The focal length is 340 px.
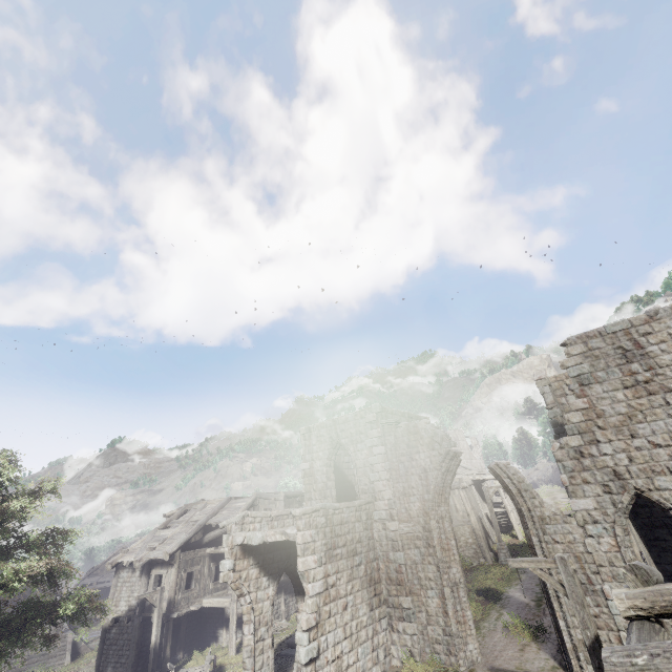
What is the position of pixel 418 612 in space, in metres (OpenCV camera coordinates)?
(3.47, 11.63, 14.12)

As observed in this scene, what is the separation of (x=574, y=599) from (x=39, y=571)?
16.9 m

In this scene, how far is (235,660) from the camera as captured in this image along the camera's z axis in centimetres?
1805

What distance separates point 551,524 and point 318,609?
910cm

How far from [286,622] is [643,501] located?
22.4 meters

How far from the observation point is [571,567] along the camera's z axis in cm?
812

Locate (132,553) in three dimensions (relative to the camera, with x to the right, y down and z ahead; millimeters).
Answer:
(-13218, 14174, 21859)

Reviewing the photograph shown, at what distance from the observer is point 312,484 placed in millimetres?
19391

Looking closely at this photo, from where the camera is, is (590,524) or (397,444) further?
(397,444)

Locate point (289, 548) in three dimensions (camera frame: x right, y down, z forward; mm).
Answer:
(-2208, 10046, 15875)

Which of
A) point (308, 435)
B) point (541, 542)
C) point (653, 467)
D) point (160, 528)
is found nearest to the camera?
point (653, 467)

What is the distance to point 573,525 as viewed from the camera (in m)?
12.0

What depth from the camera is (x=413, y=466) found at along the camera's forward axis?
16266 mm

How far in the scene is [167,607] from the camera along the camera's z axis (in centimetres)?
1934

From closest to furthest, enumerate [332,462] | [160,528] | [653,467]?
[653,467], [332,462], [160,528]

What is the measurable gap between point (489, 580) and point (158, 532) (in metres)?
22.3

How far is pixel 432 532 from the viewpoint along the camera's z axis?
14859mm

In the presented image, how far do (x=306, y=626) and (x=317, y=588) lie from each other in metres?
1.14

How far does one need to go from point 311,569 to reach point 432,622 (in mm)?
5934

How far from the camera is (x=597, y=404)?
41.1ft

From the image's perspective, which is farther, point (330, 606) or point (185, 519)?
point (185, 519)

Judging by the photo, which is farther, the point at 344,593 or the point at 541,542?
the point at 344,593

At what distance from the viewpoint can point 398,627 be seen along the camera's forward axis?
14.2 m
